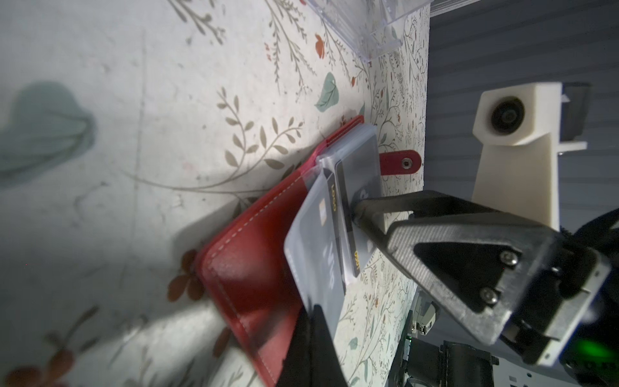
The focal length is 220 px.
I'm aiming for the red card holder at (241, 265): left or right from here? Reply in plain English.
Relative to my fingers, the red card holder at (241, 265) is on my left.
